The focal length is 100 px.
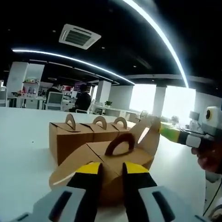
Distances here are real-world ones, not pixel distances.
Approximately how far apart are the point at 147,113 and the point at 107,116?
3.751 meters

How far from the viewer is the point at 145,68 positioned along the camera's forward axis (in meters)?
3.554

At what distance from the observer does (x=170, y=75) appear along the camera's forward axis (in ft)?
10.511

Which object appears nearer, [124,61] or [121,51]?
[121,51]

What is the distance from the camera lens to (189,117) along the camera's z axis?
121.57 inches

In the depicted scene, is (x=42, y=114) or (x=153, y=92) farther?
(x=153, y=92)

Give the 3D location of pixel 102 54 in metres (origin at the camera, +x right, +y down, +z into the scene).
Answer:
(-0.290, -1.969, 2.998)

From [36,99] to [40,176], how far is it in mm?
3033

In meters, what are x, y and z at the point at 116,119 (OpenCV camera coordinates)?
(0.021, 0.034, 0.391)

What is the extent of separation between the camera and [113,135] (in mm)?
294

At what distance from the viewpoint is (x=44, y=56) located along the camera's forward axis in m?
2.943

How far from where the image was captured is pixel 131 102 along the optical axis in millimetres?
5334

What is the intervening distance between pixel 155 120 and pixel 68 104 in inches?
120.40

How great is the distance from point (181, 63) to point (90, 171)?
329.5cm

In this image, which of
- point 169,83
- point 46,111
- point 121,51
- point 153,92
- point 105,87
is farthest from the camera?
point 105,87

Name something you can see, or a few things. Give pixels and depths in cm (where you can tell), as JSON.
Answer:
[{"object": "paper box", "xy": [107, 162], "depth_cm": 11.8}, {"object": "broad white desk", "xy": [10, 157]}]

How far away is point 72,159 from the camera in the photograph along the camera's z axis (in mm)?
123

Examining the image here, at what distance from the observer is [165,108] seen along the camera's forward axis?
4.037 meters
